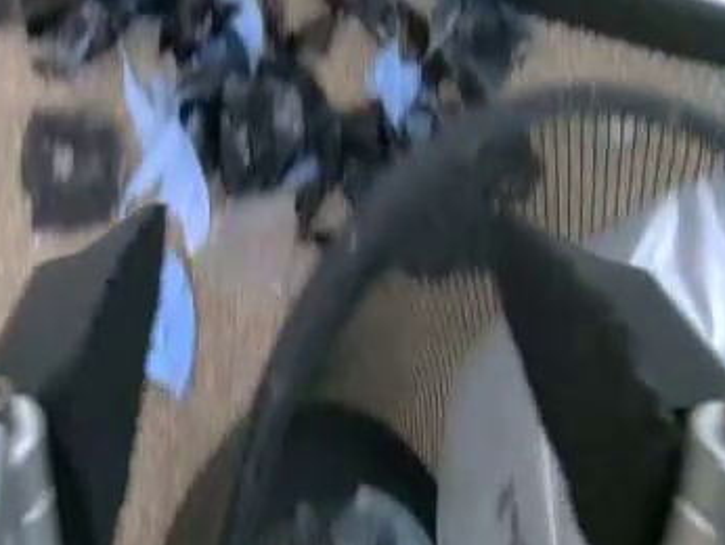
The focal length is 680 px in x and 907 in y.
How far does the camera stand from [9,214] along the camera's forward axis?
1.215 feet

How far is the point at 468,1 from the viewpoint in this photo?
51.7 cm

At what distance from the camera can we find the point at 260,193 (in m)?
0.42

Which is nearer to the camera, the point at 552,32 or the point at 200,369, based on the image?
the point at 200,369

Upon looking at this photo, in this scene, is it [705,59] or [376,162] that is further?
[705,59]

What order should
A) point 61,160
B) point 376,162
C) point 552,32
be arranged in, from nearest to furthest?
point 61,160
point 376,162
point 552,32

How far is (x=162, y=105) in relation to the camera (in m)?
0.42

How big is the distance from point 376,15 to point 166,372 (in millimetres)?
246

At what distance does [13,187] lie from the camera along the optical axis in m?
0.38

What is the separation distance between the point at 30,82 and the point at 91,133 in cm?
4.4

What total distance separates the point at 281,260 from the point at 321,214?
0.121ft

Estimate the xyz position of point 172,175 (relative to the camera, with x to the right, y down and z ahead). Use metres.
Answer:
(-0.114, -0.044, 0.398)

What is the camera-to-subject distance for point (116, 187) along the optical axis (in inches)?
15.56

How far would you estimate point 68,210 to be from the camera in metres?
0.38

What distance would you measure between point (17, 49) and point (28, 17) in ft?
0.06

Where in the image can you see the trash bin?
(445, 166)

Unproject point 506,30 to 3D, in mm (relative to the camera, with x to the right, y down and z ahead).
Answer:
(107, -138, 531)

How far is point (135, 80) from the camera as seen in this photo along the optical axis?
1.361 feet
